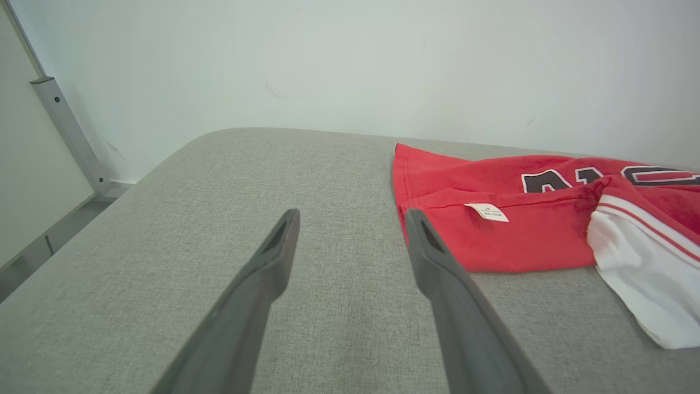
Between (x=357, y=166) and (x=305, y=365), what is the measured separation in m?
0.214

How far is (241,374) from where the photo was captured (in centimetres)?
6.2

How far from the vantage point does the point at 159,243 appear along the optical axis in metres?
0.224

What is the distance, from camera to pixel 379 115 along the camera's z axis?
56.7 cm

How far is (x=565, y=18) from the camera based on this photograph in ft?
1.468

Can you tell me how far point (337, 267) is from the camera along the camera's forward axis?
202 millimetres

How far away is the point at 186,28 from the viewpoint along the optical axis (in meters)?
0.499

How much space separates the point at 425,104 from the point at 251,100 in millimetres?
366

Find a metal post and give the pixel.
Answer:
(65, 132)

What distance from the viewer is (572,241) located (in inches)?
8.61

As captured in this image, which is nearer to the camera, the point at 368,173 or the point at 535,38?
the point at 368,173

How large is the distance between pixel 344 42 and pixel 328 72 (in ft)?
0.204

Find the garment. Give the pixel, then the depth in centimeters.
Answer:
(519, 230), 22.7 centimeters

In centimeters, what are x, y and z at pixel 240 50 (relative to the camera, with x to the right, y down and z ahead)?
(-20.8, -26.8, 51.5)

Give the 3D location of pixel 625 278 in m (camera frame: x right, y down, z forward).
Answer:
(0.220, 0.073, 0.199)

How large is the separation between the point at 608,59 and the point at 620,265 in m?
0.500

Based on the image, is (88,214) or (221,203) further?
(88,214)

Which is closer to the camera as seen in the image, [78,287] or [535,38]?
[78,287]

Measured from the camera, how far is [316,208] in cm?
25.4
